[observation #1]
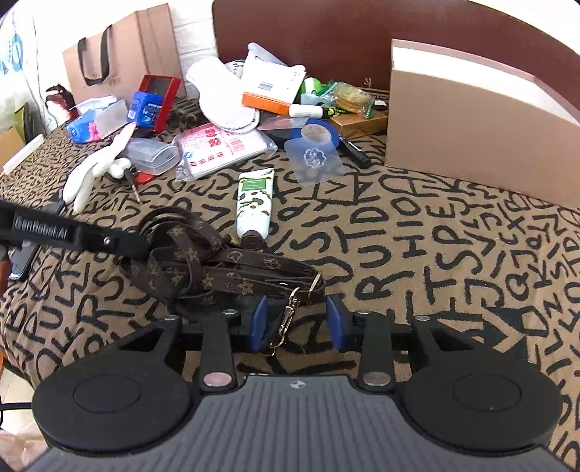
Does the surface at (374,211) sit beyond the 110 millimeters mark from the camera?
yes
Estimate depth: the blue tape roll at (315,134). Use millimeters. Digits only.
302
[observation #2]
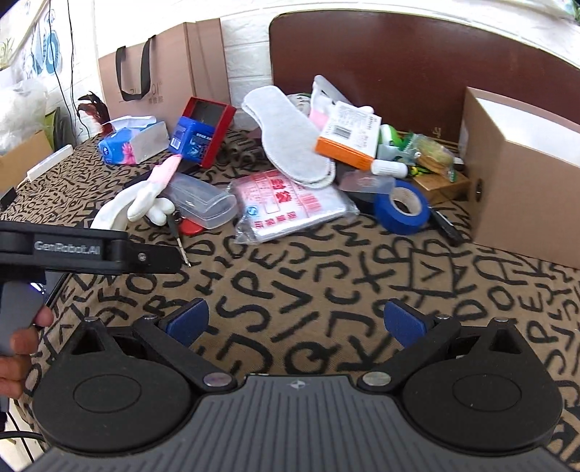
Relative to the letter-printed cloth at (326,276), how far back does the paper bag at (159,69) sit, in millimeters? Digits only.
196
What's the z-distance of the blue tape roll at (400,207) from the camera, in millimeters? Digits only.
264
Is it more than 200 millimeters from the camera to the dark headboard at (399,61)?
yes
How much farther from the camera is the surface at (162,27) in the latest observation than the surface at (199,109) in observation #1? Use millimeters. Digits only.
83
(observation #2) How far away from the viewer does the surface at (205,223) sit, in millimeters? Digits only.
264
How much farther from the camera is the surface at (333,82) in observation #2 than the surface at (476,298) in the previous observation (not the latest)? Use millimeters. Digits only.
275
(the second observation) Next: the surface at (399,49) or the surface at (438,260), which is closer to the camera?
surface at (438,260)
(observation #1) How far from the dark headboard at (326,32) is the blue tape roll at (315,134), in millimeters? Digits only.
285
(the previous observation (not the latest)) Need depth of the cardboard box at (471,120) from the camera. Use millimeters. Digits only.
217
